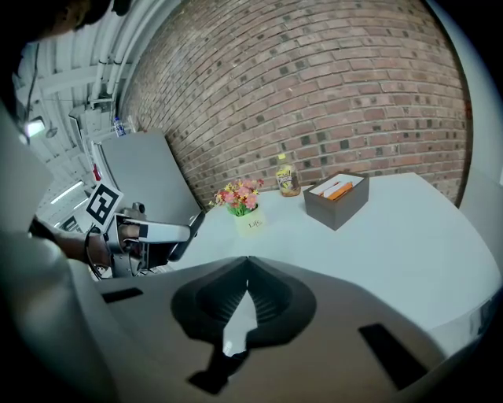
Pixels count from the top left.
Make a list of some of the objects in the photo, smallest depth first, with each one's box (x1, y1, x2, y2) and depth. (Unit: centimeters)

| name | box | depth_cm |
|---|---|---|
| gray box | [303, 172, 369, 231] | 27.2 |
| orange object | [327, 182, 353, 201] | 31.9 |
| yellow bottle | [276, 154, 301, 197] | 51.4 |

